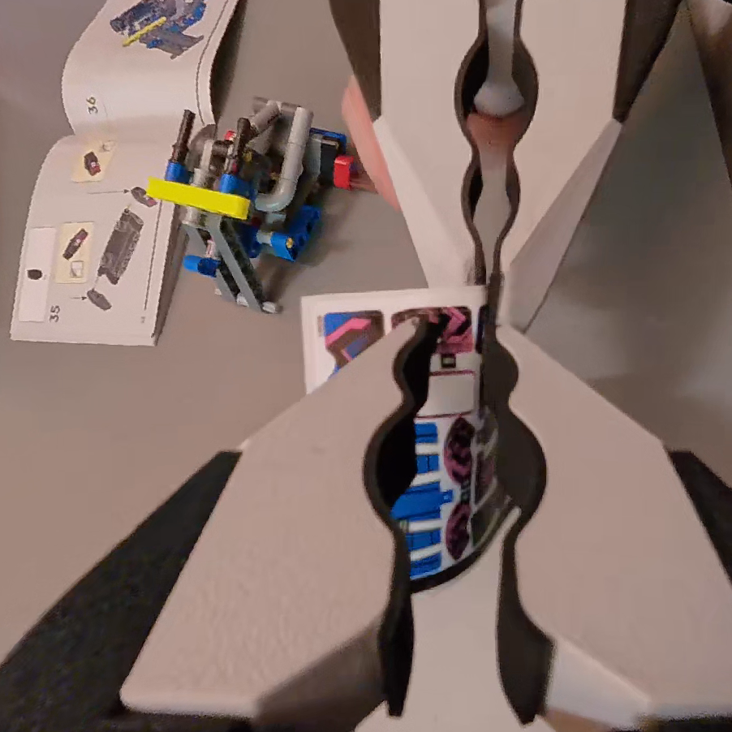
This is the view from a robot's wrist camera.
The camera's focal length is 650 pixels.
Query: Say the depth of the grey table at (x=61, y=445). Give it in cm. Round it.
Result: 37 centimetres
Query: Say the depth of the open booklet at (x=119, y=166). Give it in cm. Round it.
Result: 40 centimetres
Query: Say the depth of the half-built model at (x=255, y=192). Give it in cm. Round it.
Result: 31 centimetres
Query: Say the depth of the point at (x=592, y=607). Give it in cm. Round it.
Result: 7 centimetres
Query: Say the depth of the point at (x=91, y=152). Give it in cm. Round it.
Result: 42 centimetres
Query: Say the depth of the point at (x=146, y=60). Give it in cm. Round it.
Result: 42 centimetres
